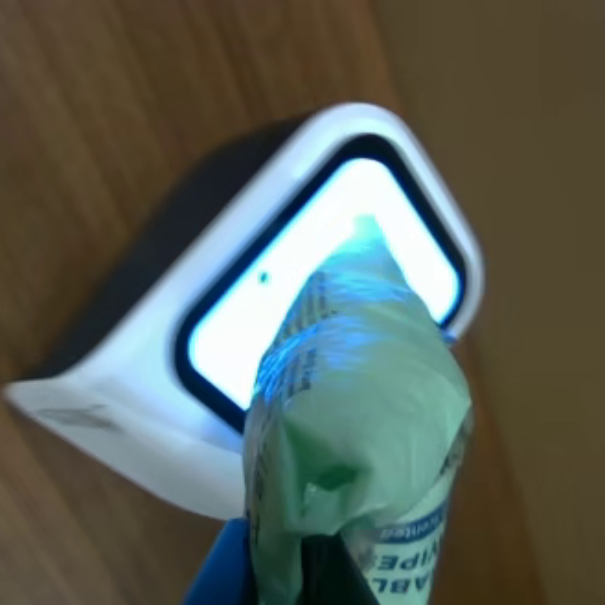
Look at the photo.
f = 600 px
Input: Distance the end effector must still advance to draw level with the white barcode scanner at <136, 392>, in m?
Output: Looks like 0.057 m.
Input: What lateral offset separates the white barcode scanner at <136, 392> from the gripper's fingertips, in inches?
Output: 1.4 in left, approximately.
